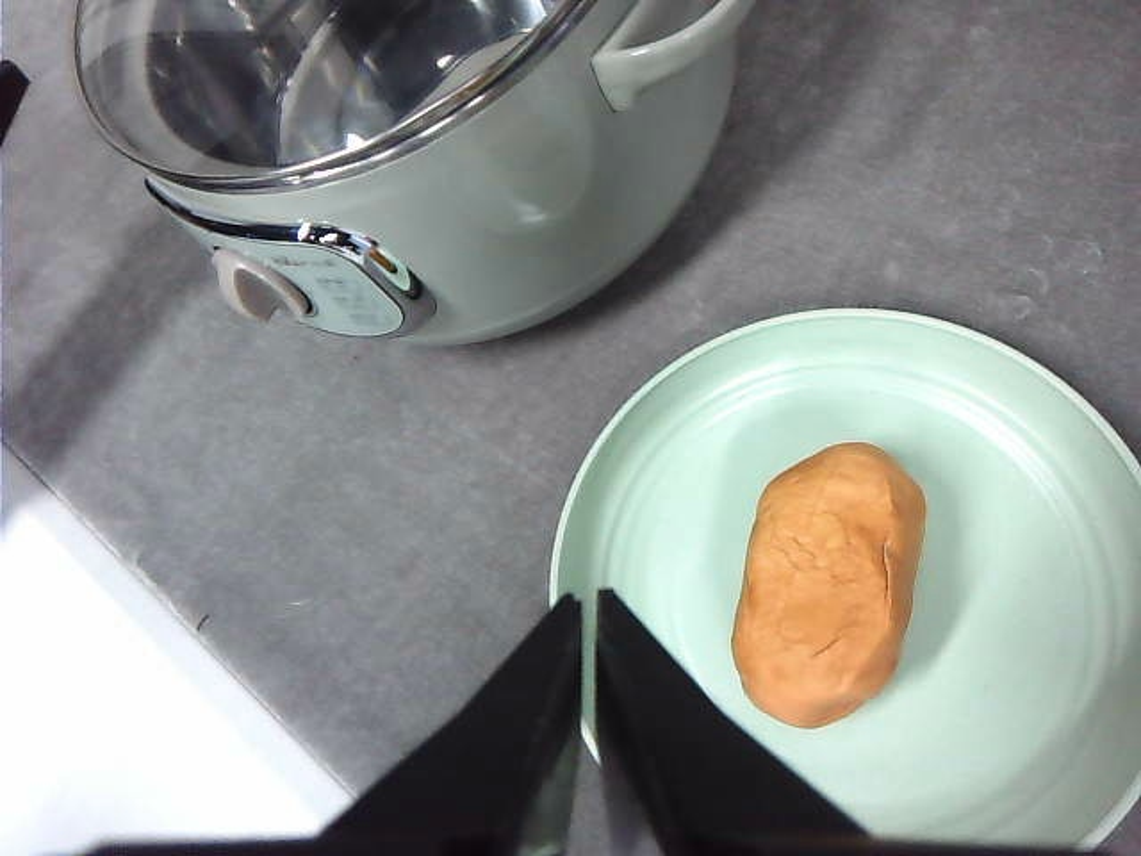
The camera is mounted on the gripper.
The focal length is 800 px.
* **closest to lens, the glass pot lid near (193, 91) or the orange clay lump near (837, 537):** orange clay lump
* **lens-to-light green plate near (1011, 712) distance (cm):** 25.9
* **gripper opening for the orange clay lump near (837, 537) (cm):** 4.9
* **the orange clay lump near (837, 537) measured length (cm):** 8.7
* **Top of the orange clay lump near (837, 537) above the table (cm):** 6.3
